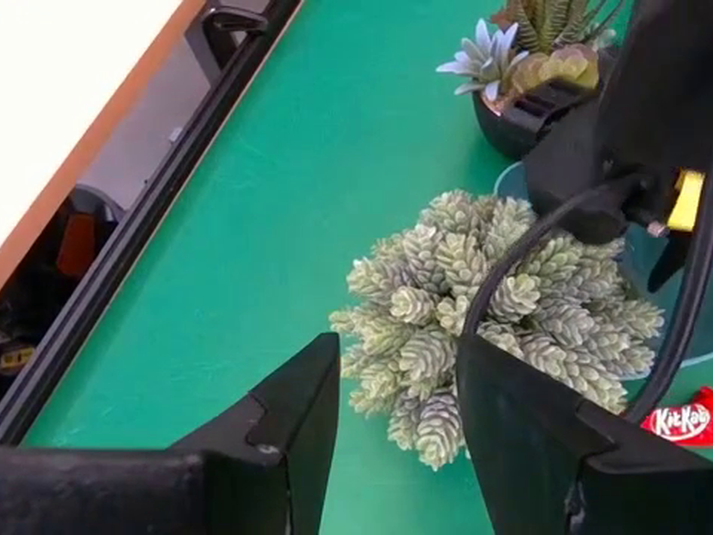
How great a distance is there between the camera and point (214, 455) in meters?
0.037

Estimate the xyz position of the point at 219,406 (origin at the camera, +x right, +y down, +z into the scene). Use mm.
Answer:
(-100, 101, 345)

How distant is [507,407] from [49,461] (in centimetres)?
6.4

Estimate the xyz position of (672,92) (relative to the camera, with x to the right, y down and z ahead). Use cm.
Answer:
(9.7, -5.3, 14.9)

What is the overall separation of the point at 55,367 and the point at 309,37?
0.400 meters

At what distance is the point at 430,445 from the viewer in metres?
0.213

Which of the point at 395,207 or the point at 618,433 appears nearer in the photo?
the point at 618,433

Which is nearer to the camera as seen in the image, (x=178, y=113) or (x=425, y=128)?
(x=425, y=128)

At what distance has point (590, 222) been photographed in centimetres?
21.0

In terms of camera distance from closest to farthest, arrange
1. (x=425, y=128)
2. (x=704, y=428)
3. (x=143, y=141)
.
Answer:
(x=704, y=428) < (x=425, y=128) < (x=143, y=141)

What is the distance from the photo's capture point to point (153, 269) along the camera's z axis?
0.407 metres

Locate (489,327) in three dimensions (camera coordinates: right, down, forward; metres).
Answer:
(0.056, 0.026, 0.207)

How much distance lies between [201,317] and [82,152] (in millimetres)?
234

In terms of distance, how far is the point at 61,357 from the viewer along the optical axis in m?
0.373

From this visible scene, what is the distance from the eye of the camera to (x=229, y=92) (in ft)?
1.559

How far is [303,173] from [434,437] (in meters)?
0.282

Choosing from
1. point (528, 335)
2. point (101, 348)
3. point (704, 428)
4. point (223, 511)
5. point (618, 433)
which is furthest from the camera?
point (101, 348)

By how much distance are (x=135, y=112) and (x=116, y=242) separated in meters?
0.173

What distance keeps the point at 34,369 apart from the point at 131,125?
263mm

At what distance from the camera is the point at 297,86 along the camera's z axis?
1.577ft

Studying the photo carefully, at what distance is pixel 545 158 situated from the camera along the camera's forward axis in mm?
228

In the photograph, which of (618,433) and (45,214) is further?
(45,214)

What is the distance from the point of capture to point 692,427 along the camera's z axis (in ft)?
0.898
